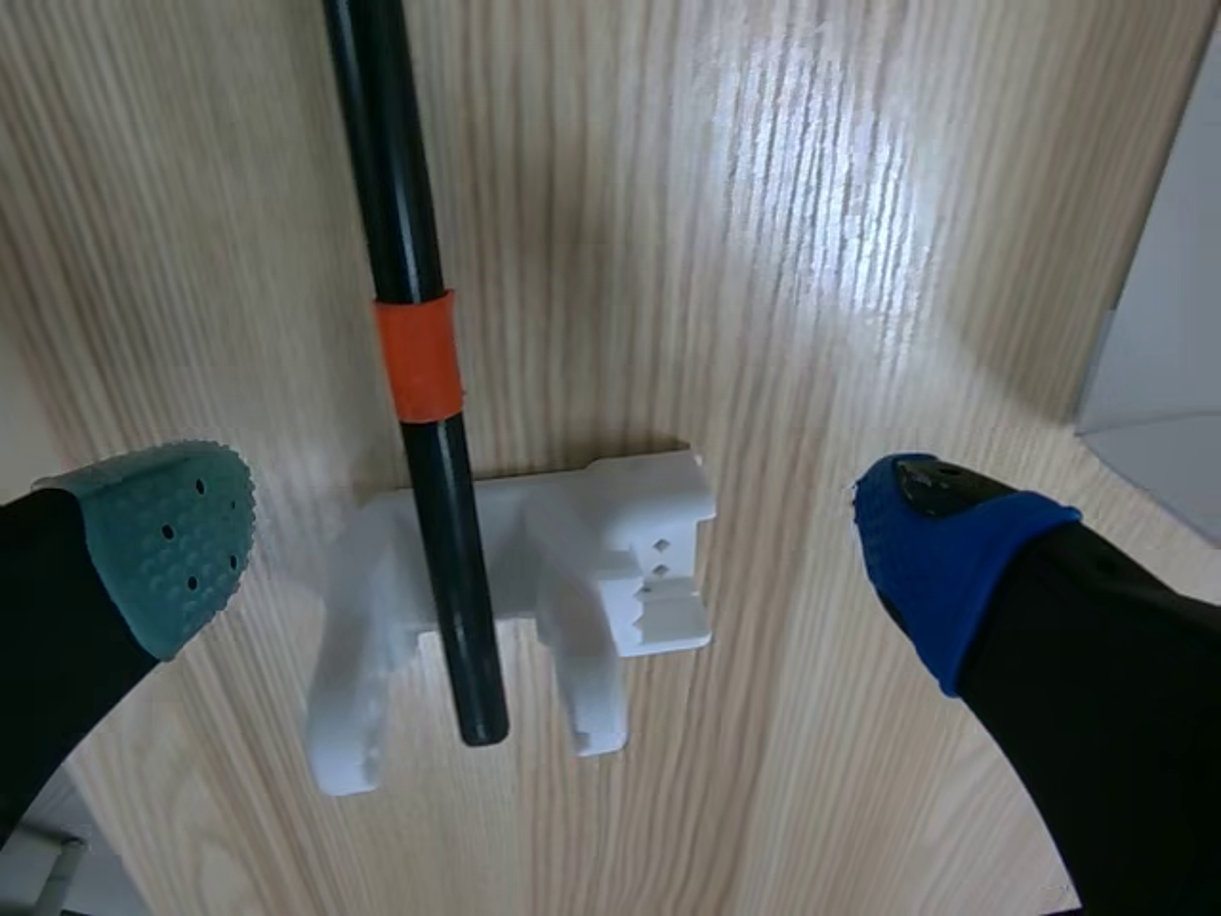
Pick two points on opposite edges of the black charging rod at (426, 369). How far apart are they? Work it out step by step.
Actual size ≈ 1.2 cm
Edges: (387, 376), (457, 364)
Size in the image = √((457 − 387)² + (376 − 364)²) = 71 px
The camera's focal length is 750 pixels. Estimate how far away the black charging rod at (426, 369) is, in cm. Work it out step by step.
Distance from the camera = focal length × actual size ÷ size in the image = 750 × 1.2 ÷ 71 = 12.7 cm
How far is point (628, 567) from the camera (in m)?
0.161
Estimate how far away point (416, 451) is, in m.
0.133
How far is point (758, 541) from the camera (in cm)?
20.1
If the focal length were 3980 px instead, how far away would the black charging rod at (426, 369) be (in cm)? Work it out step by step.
Distance from the camera = focal length × actual size ÷ size in the image = 3980 × 1.2 ÷ 71 = 67.3 cm
